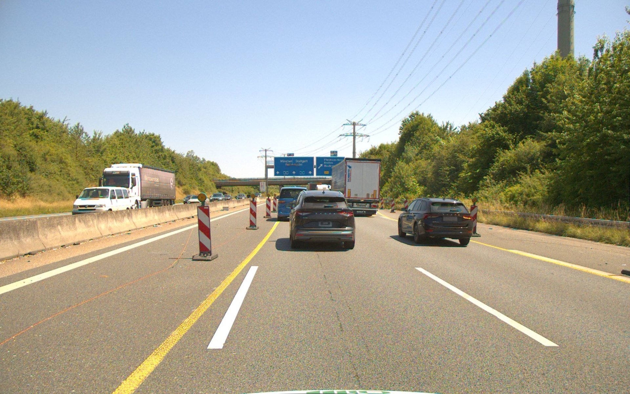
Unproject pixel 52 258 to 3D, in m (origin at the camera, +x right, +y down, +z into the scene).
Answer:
(-6.18, 1.42, 12.23)

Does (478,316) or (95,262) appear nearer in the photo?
(478,316)

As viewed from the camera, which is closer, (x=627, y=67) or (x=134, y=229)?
(x=134, y=229)

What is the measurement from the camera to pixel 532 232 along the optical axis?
24.1 meters

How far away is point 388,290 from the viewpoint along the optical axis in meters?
8.52

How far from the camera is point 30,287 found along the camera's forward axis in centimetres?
841

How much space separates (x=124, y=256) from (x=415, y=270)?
6.83 m

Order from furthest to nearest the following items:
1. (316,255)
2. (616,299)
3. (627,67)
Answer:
1. (627,67)
2. (316,255)
3. (616,299)

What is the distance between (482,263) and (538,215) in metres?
16.0

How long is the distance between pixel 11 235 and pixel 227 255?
16.2ft

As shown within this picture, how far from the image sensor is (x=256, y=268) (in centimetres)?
1094

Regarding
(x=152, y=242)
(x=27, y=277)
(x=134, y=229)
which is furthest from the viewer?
(x=134, y=229)

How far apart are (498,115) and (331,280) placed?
40765 millimetres

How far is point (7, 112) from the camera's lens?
66.3 m

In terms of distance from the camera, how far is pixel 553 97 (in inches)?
1696

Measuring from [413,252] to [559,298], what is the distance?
630 centimetres

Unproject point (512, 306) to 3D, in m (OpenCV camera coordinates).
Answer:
(2.73, 1.52, 7.52)

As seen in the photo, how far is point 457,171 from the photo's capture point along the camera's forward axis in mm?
53329

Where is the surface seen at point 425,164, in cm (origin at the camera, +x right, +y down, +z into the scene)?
(1276, -337, 6450)

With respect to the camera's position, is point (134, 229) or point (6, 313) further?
point (134, 229)

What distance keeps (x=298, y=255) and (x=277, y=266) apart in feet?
6.60

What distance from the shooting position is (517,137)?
44556 mm

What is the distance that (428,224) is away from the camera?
1617 cm
